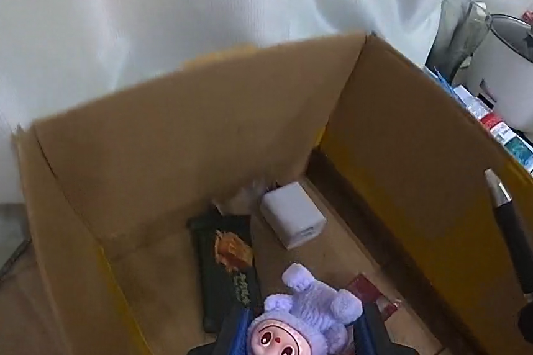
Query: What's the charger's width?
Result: 4.1cm
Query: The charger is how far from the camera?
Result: 31.3cm
